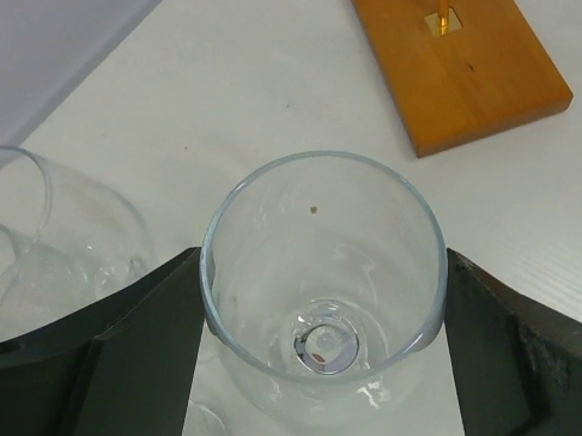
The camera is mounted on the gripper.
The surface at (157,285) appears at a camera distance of 11 centimeters.
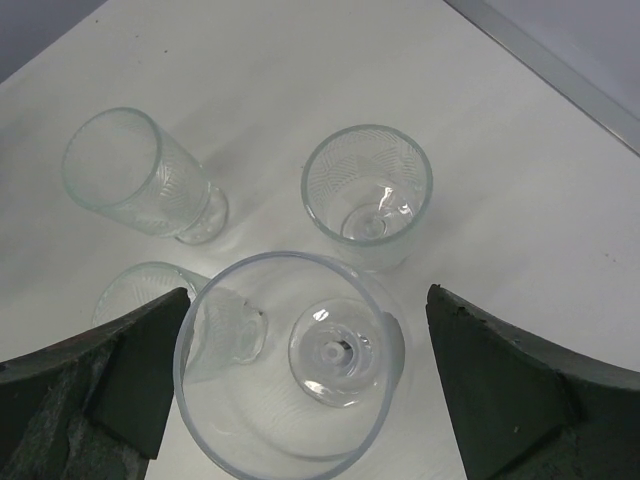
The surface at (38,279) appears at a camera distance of 35 centimeters.
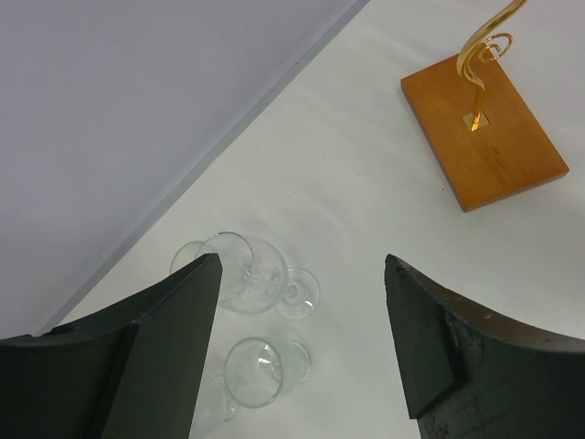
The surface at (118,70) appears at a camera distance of 45 centimeters.
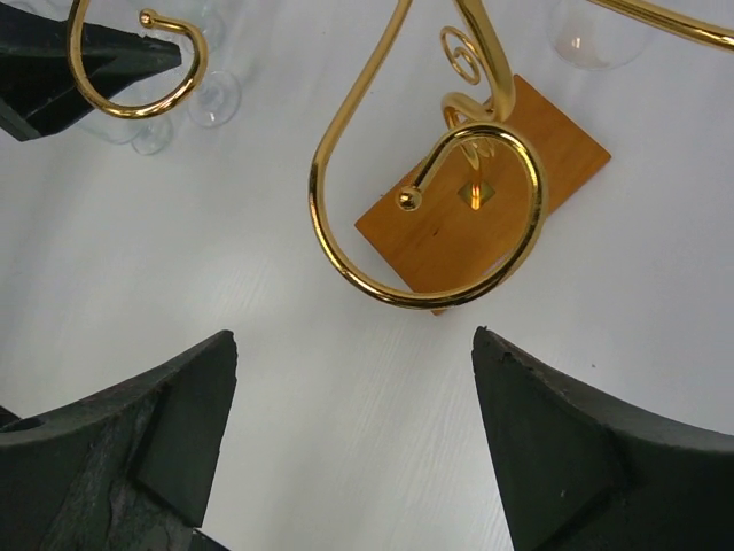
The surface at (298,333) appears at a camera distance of 46 centimeters.
